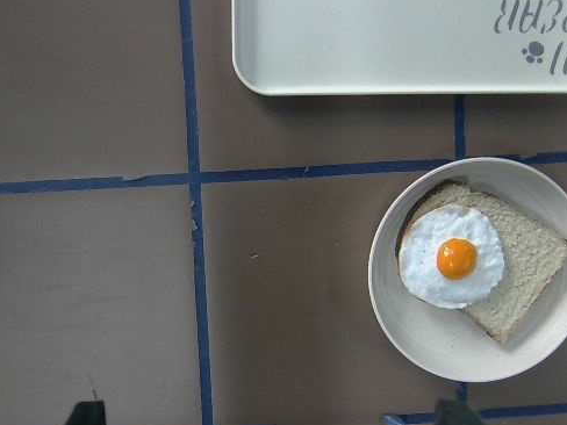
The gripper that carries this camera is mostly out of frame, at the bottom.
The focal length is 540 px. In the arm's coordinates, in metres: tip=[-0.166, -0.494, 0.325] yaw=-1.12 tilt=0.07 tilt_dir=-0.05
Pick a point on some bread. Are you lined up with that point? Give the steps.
Bread: at (537, 251)
Where the gripper would land: (228, 266)
Gap right in the picture: about 0.271 m
Gap up in the picture: about 0.010 m
Picture right, in the arm's axes = (cos(yaw), sin(yaw)) = (cos(-1.12), sin(-1.12)) = (0.436, -0.900)
Picture up, in the arm's axes = (-sin(yaw), cos(yaw)) = (0.900, 0.436)
Move = gap right * picture right + gap up * picture up = 0.271 * (0.436, -0.900) + 0.010 * (0.900, 0.436) = (0.127, -0.240) m
New position = tip + move = (-0.166, -0.494) + (0.127, -0.240) = (-0.039, -0.734) m
Distance to move = sqrt(0.127^2 + (-0.240)^2) = 0.272 m
Lined up (within 0.02 m)? 0.272 >= 0.02, so no
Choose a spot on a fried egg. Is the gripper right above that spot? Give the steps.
Fried egg: at (451, 259)
Where the gripper would land: (228, 266)
Gap right in the picture: about 0.188 m
Gap up in the picture: about 0.007 m
Picture right, in the arm's axes = (cos(yaw), sin(yaw)) = (cos(-1.12), sin(-1.12)) = (0.436, -0.900)
Picture up, in the arm's axes = (-sin(yaw), cos(yaw)) = (0.900, 0.436)
Move = gap right * picture right + gap up * picture up = 0.188 * (0.436, -0.900) + 0.007 * (0.900, 0.436) = (0.088, -0.166) m
New position = tip + move = (-0.166, -0.494) + (0.088, -0.166) = (-0.078, -0.660) m
Distance to move = sqrt(0.088^2 + (-0.166)^2) = 0.188 m
Lined up (within 0.02 m)? 0.188 >= 0.02, so no
